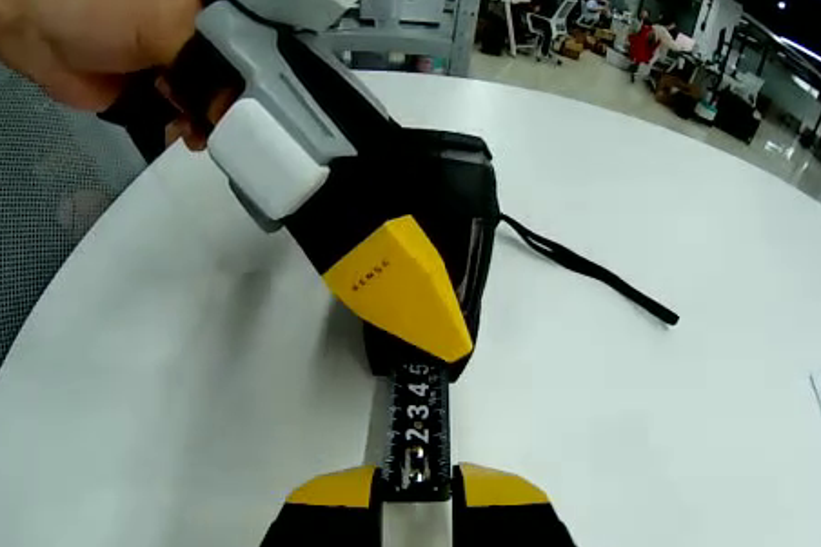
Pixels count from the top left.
[INFO] the tape measure est. width: 0.020 m.
